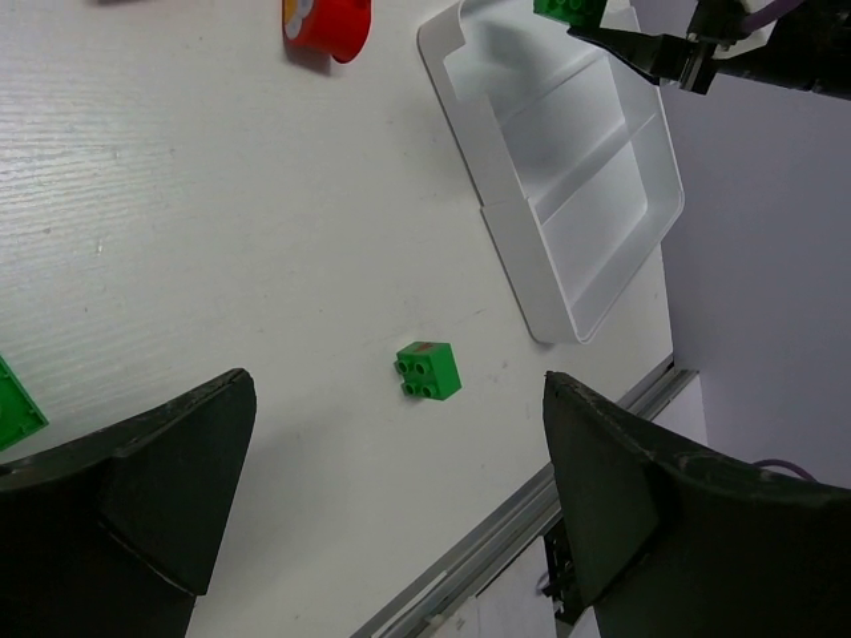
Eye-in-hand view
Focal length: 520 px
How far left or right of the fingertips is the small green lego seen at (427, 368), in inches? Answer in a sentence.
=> Lining my fingers up with the small green lego seen at (427, 368) takes a sideways move of 0.5 in right.
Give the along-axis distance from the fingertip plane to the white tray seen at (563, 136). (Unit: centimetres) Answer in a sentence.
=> Along the tool axis, the white tray seen at (563, 136) sits beyond the tool tip by 34.6 cm.
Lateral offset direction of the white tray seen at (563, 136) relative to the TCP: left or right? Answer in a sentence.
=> Measured against the claw, the white tray seen at (563, 136) lies right.
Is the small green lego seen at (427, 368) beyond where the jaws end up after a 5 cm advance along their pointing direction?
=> Yes
